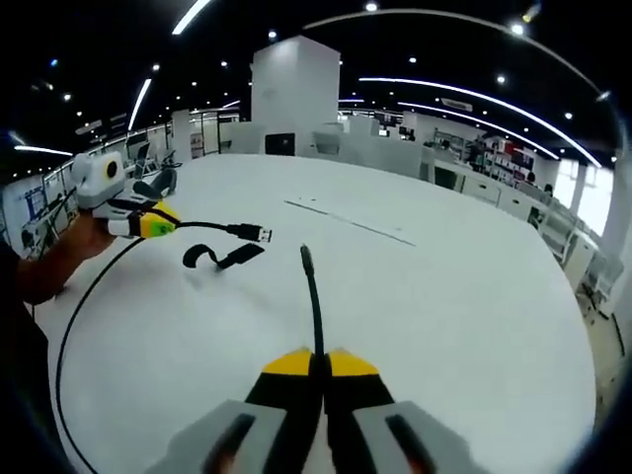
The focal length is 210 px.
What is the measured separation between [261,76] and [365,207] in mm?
3284

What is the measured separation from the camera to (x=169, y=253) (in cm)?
26.7

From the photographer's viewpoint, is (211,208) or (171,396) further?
(211,208)

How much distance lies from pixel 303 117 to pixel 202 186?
8.212 ft

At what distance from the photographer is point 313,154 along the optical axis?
2.596 m

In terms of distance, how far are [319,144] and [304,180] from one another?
2155mm

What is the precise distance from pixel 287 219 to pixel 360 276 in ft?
0.623

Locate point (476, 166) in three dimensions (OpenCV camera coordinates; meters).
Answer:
(4.061, -2.159, 3.847)

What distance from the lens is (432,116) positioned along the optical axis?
450.2cm

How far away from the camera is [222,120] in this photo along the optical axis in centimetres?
477.4

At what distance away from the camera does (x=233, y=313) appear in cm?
18.7

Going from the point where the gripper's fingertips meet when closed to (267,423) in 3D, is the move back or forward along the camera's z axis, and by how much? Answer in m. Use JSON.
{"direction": "back", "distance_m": 0.083}

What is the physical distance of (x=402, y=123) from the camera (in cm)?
501.1

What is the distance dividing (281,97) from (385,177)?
2.539 metres

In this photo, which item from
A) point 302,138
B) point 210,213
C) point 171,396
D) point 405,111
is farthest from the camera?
point 405,111

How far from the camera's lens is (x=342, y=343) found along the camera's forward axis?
0.543 ft

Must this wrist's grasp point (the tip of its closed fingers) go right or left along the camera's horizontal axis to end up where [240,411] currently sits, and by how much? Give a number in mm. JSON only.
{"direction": "left", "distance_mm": 36}

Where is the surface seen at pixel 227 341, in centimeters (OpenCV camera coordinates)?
(-8.1, 8.1, 15.9)

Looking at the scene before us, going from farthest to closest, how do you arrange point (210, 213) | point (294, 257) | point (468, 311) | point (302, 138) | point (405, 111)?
point (405, 111)
point (302, 138)
point (210, 213)
point (294, 257)
point (468, 311)

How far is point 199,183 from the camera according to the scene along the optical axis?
644 millimetres

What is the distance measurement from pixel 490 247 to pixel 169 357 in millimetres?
532

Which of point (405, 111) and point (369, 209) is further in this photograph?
point (405, 111)

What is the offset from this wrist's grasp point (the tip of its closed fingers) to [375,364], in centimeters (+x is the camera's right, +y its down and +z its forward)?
(3.6, 3.9, 1.9)

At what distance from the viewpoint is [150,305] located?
0.177m

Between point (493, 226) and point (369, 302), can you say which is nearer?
point (369, 302)

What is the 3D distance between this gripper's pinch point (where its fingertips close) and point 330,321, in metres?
0.060

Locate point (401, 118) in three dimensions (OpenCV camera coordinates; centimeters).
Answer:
(249.1, -398.2, 493.4)
